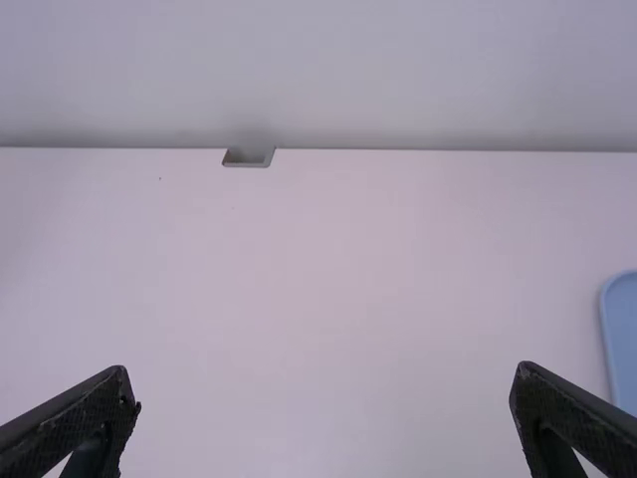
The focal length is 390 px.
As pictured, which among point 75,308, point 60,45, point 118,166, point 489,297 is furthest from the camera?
point 118,166

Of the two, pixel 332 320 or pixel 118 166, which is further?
pixel 118 166

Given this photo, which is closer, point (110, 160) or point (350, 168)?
point (350, 168)

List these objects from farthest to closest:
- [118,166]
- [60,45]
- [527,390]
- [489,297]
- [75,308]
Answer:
[118,166] > [60,45] > [75,308] > [489,297] > [527,390]

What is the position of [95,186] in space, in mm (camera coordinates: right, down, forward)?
(-295, -75, 509)

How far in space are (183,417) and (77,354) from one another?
0.139 m

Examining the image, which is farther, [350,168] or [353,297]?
[350,168]

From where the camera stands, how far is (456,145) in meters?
0.454

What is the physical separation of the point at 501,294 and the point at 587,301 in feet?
0.219

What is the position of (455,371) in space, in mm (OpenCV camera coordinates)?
(107, 102, 308)

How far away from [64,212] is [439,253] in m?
0.458

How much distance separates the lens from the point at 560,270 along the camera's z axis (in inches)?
13.25

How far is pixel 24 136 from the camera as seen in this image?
1.980 feet

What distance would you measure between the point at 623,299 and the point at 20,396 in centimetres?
53.9

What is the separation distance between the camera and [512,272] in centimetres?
34.3

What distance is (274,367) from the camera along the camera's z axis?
0.336 m

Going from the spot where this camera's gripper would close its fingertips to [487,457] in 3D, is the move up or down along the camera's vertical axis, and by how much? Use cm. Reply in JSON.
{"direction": "down", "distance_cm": 11.6}

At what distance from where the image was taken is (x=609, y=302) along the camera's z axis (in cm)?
31.0

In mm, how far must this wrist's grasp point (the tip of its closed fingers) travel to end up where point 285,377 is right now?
250

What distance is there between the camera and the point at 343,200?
42.2 cm

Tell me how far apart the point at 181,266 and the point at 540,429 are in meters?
0.383

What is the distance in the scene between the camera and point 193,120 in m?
0.505

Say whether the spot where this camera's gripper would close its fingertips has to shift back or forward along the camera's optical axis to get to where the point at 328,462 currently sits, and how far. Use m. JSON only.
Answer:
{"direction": "forward", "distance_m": 0.195}

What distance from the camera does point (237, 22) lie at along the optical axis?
0.383 m

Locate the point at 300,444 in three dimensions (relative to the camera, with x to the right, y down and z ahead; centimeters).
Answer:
(-1.5, 15.5, 30.0)

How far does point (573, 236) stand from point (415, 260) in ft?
0.471

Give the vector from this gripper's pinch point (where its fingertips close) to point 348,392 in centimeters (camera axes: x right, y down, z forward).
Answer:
(2.3, 8.5, 21.9)
